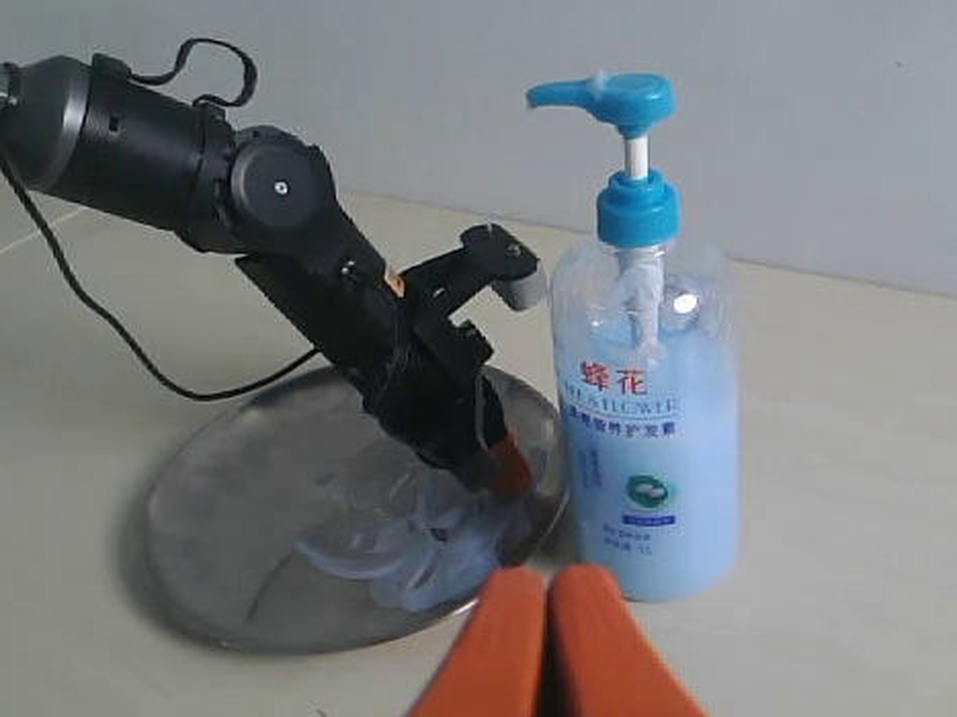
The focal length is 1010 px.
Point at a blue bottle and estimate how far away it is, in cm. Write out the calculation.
Location: (650, 445)
Edge pixels: (554, 346), (731, 329)
Size in pixels = √((731 - 554)² + (346 - 329)²) = 178 px
Actual size ≈ 8.1 cm
Distance = focal length × actual size / size in pixels = 1010 × 8.1 / 178 = 46.0 cm
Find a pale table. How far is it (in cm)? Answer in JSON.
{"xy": [947, 591], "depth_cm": 51.0}
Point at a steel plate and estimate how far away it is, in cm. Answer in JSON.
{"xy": [210, 531], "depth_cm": 60.7}
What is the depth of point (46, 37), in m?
1.097
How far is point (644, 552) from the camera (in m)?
0.500
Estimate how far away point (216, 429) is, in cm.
67.3
